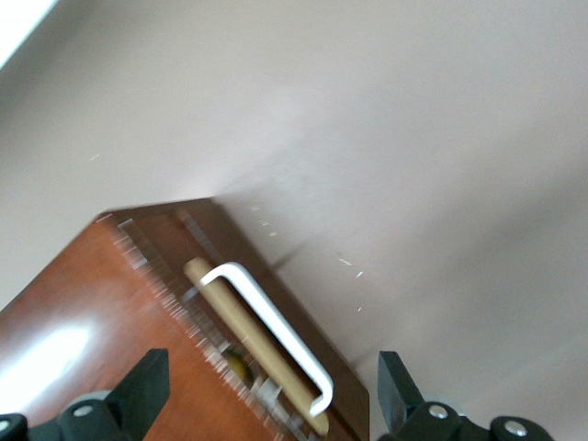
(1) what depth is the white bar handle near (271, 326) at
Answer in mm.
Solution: 320mm
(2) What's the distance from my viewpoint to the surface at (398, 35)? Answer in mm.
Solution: 417mm
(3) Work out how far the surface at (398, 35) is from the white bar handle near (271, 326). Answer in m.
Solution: 0.359m
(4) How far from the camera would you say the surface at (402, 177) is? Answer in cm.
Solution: 43.8cm
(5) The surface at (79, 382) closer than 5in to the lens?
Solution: no
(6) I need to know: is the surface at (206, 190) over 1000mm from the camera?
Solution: no
